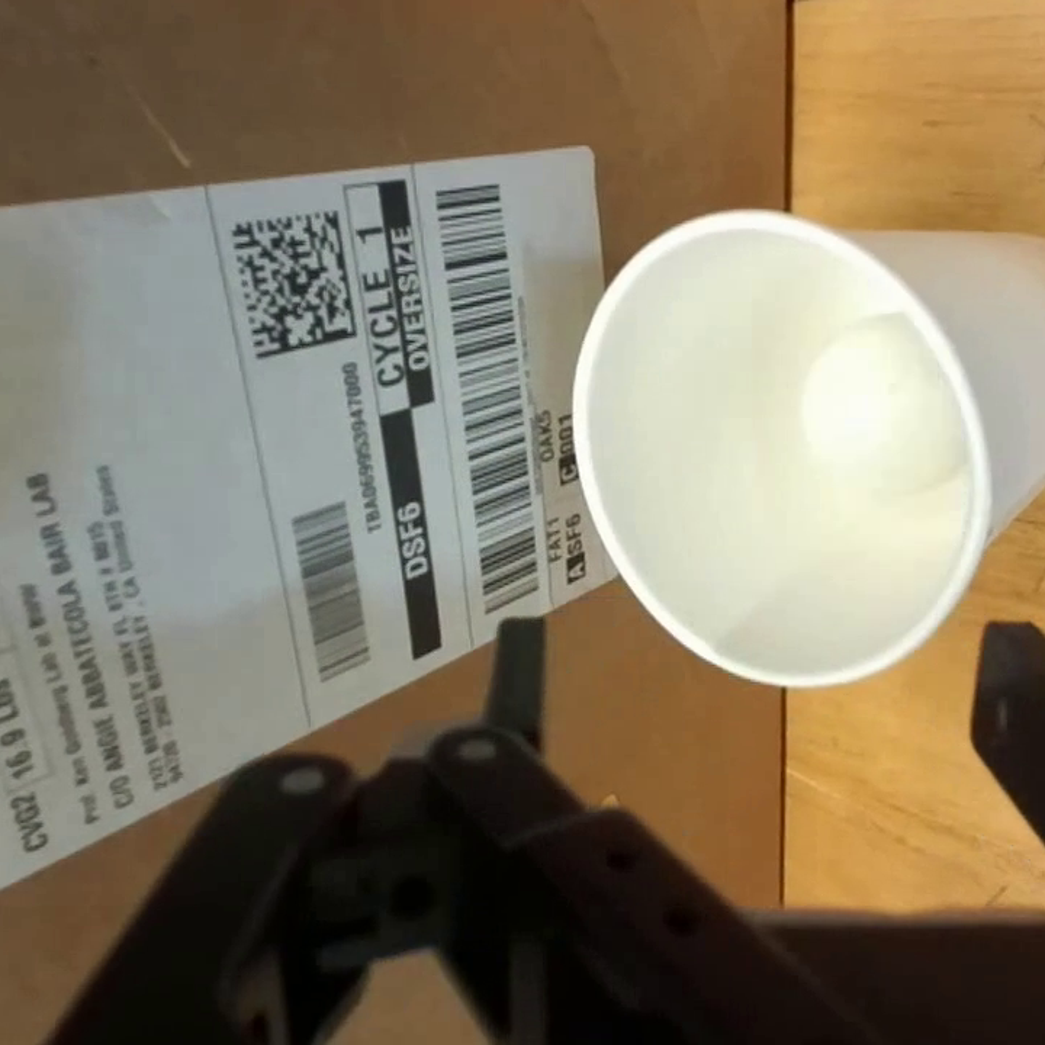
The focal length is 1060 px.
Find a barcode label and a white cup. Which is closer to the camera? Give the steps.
Barcode label: pixel (324, 534), depth ≈ 19.9 cm
White cup: pixel (846, 386), depth ≈ 25.9 cm
Comparison: 19.9 < 25.9
Closer to the camera: barcode label
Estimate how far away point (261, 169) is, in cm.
17.8
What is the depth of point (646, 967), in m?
0.081
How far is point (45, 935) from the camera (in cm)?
17.7
